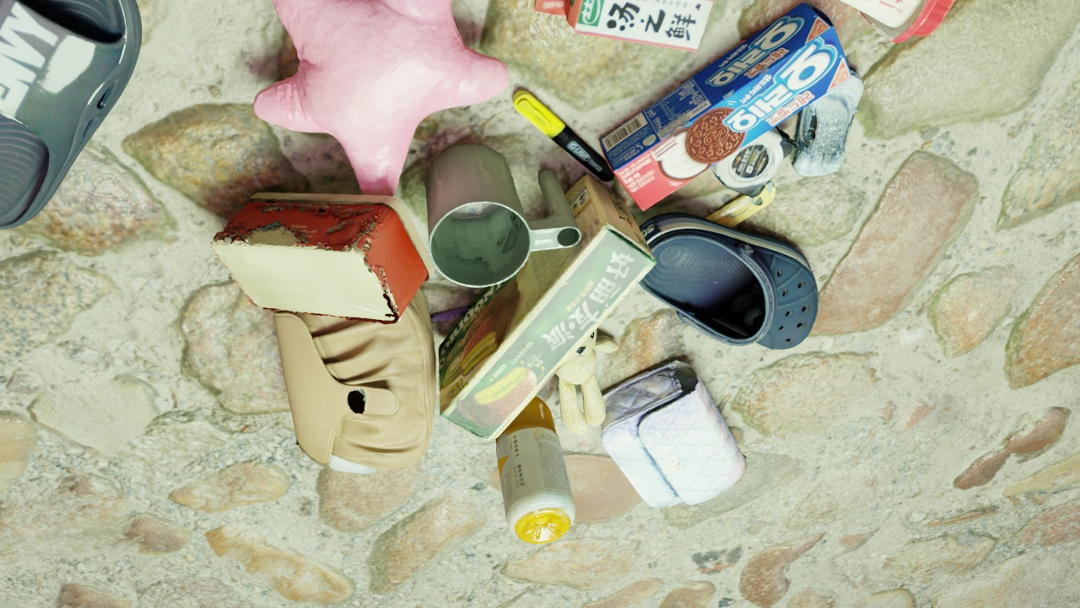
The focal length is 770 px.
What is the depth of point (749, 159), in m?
0.685
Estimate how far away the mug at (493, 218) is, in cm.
66.0
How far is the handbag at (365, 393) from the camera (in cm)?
74.7
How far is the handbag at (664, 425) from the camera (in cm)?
91.6
